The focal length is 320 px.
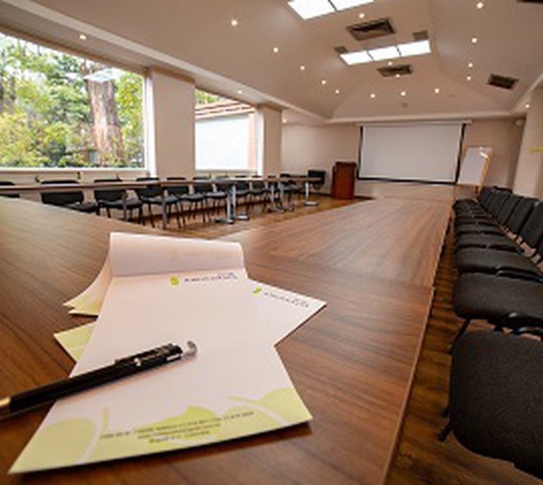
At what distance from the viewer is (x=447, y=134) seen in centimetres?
1006

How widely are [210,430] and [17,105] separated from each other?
5.99 metres

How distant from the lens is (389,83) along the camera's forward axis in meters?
8.71

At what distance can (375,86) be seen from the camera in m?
8.98

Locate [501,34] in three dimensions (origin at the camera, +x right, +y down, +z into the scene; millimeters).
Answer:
(3688, -3336, 5129)

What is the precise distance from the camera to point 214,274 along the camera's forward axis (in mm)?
600

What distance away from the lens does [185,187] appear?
19.2 ft

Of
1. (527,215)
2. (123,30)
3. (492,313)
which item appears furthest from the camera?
(123,30)

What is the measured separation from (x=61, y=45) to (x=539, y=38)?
724cm

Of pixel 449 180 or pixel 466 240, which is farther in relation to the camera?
pixel 449 180

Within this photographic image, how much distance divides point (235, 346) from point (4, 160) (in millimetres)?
5732

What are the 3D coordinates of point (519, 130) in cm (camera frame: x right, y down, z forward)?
(723, -325, 932)

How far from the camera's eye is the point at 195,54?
5406 millimetres

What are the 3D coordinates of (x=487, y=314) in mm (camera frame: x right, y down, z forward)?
(943, 314, 1394)

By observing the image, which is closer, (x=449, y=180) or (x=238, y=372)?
(x=238, y=372)

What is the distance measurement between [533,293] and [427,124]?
1025cm

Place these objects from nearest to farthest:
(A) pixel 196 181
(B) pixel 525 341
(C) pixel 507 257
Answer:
(B) pixel 525 341
(C) pixel 507 257
(A) pixel 196 181

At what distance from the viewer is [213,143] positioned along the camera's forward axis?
9797 millimetres

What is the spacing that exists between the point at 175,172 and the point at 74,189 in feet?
10.1

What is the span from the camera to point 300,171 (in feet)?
43.1

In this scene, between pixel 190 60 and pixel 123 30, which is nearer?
pixel 123 30

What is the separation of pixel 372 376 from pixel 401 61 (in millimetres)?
8731

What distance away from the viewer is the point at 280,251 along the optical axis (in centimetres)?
102
